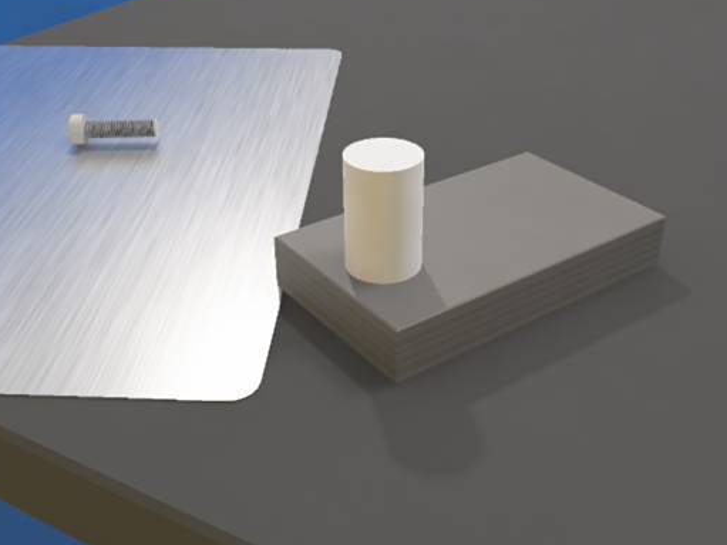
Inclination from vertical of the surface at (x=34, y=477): 0°
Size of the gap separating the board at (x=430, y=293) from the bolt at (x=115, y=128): 12.5 cm
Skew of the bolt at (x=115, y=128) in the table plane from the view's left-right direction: 1°
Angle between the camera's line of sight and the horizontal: 31°
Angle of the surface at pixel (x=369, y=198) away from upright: 0°
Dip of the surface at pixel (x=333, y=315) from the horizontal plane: 90°
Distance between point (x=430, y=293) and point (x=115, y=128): 19.0 cm
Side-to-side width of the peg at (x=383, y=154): 2.2 cm
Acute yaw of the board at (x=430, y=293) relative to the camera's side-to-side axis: 35°
